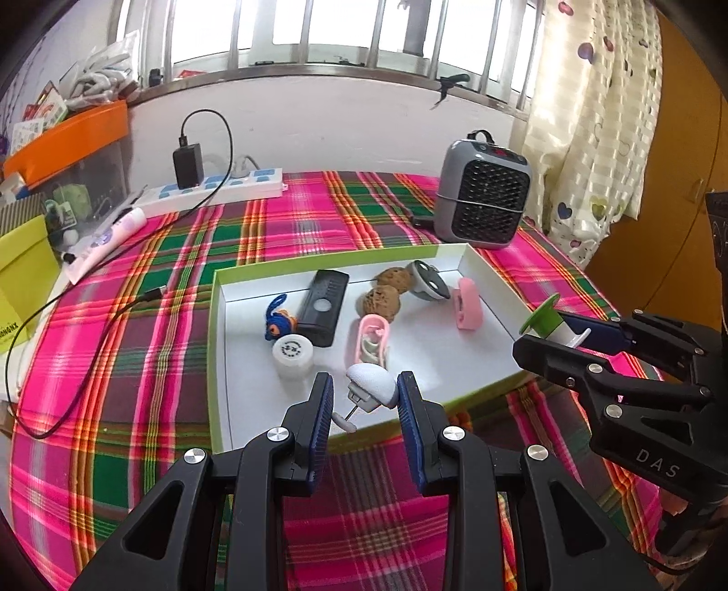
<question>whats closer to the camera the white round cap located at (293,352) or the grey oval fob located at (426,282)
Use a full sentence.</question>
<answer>Comparing how far the white round cap located at (293,352) and the grey oval fob located at (426,282) are from the camera, the nearer is the white round cap.</answer>
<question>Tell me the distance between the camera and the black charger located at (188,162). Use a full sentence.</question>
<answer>The camera sees the black charger located at (188,162) at a depth of 315mm.</answer>
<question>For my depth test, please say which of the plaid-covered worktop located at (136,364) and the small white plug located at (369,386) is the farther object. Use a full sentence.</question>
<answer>Between the small white plug located at (369,386) and the plaid-covered worktop located at (136,364), the one that lies farther from the camera is the plaid-covered worktop.</answer>
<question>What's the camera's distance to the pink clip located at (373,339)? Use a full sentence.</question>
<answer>The depth of the pink clip located at (373,339) is 198mm.</answer>
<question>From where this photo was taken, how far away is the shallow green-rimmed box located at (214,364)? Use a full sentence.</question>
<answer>The distance from the camera to the shallow green-rimmed box located at (214,364) is 153mm.</answer>
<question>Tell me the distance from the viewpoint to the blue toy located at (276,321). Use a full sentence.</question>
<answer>The distance from the camera to the blue toy located at (276,321) comes out to 192mm.</answer>
